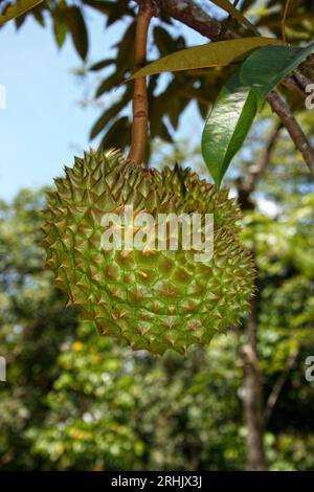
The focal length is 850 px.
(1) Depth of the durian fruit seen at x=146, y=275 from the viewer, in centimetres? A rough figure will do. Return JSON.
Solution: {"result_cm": 80}
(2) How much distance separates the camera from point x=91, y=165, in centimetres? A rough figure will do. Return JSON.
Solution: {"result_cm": 86}
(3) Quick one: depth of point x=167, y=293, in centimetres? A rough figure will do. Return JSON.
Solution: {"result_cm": 81}
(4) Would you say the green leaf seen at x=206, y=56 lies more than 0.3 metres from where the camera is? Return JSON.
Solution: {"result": true}
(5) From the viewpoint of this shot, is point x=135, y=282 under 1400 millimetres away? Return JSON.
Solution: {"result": true}
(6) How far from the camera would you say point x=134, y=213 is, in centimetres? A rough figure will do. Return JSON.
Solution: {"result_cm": 80}
